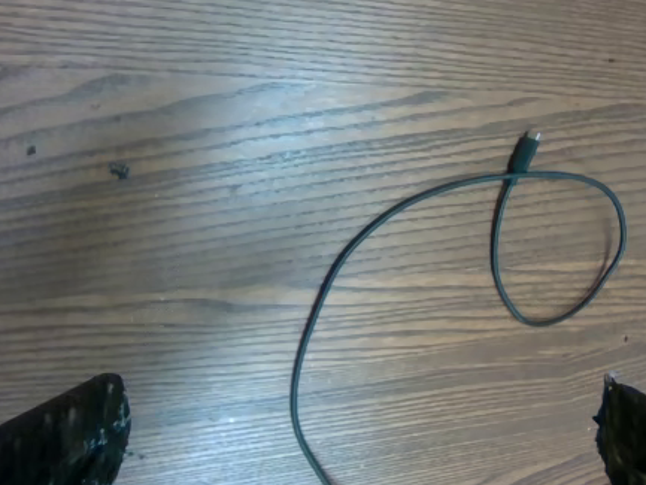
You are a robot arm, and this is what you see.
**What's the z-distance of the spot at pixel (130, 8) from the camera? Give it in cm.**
Roughly 26.2 cm.

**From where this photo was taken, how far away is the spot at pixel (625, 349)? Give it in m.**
Roughly 0.377 m.

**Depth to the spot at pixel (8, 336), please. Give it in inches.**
Roughly 10.8 in.

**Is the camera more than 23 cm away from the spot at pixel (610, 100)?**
Yes.

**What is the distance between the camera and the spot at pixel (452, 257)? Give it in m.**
Roughly 0.327 m.

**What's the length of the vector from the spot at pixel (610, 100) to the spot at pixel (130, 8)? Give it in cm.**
Roughly 32.3 cm.

